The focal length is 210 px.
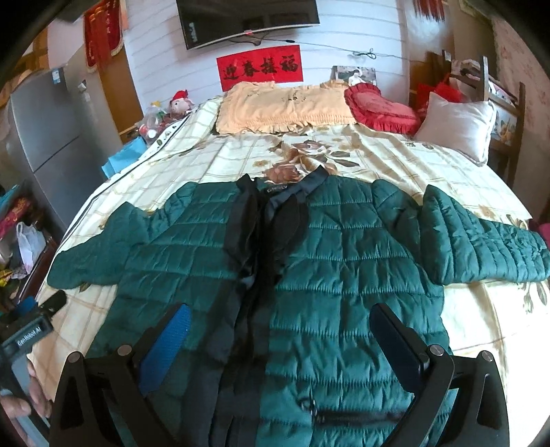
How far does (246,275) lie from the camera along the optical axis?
23.2cm

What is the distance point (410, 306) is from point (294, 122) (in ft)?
2.881

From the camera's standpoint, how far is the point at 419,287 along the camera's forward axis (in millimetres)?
196

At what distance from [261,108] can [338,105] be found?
0.352 meters

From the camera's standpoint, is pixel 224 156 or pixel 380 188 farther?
pixel 224 156

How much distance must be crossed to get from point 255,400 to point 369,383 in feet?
0.321

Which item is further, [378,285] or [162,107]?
[162,107]

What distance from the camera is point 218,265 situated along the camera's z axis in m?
0.257

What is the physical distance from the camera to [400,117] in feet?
2.255

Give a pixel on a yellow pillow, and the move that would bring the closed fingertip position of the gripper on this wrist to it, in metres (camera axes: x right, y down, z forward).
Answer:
(285, 107), offset (0.039, -0.658, 0.686)

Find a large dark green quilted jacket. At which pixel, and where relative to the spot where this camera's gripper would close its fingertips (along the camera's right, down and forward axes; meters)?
(344,261), offset (0.079, -0.016, 0.116)

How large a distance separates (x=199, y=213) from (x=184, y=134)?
0.771 meters

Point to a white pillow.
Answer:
(457, 127)

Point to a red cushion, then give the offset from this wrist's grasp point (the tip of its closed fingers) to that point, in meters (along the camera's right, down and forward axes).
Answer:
(382, 110), offset (0.458, -0.622, 0.579)

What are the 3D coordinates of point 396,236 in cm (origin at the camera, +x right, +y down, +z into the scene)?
(15.5, -1.1, 24.5)

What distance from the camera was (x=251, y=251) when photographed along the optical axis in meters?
0.261

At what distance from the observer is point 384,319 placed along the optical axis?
3.43 inches

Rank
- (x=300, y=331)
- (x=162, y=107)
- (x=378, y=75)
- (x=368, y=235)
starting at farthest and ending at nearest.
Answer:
(x=162, y=107), (x=378, y=75), (x=368, y=235), (x=300, y=331)

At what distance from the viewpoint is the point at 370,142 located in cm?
53.2

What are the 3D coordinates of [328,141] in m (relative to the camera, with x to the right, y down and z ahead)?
(0.151, -0.303, 0.562)

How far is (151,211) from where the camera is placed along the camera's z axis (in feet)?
1.415

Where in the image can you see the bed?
[481,327]
